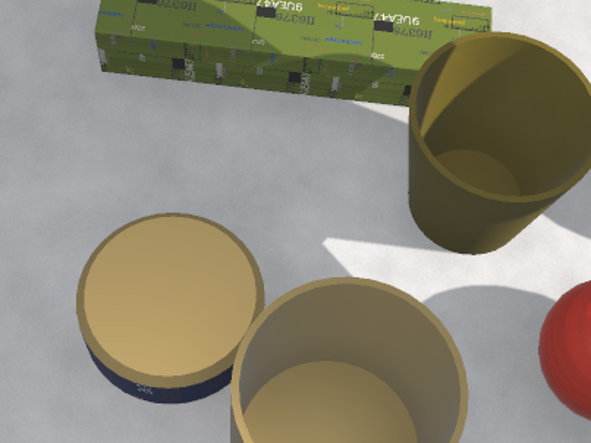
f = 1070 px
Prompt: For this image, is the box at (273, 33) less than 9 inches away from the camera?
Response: Nope.

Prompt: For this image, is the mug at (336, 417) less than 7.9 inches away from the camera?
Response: Nope.

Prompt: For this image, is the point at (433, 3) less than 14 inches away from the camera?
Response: Nope.

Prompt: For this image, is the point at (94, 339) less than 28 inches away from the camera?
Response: Yep.

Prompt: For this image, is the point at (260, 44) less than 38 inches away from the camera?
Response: Yep.

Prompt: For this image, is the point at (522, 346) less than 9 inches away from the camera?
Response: Nope.

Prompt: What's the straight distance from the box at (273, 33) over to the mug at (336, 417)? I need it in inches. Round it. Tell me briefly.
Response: Straight-line distance, the box at (273, 33) to the mug at (336, 417): 8 inches.

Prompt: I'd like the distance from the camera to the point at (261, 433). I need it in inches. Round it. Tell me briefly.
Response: In camera coordinates, the point at (261, 433) has a depth of 19 inches.

